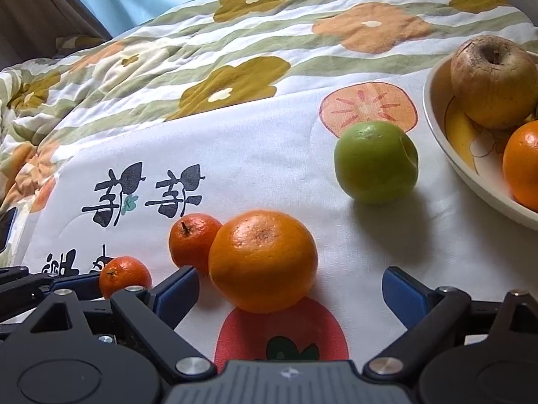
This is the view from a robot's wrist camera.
[request] For a person standing where the camera is and facing the same way, which hand, right or left, is farther from the bowl located at (475, 149)?
[reply] Left
[request] Trimming one side off the image so that the bowl located at (475, 149) stays in, which side goes, the right or left?
[reply] Left
